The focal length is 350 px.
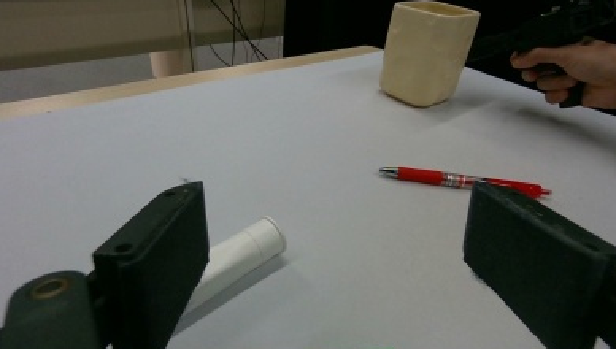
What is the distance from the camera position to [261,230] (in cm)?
21.3

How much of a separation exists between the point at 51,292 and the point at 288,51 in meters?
1.85

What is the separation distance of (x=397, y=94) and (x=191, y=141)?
26.8 cm

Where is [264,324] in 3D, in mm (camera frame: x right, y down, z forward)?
(-24, 82, 188)

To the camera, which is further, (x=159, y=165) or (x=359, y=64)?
(x=359, y=64)

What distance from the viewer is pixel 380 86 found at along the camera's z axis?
47.0cm

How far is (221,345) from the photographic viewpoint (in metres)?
0.18

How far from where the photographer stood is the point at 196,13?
159.9 cm

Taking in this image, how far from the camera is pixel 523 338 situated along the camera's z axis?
193mm

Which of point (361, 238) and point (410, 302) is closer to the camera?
point (410, 302)

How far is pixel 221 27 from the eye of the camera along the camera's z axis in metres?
1.71

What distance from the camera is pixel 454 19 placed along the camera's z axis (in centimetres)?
38.1

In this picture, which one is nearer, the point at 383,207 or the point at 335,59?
the point at 383,207

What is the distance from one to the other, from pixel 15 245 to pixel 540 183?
423 millimetres

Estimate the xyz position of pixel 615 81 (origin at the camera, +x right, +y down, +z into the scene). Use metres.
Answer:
(0.317, -0.096, 0.352)

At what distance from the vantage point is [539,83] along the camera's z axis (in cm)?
41.0

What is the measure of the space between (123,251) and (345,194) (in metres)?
0.23
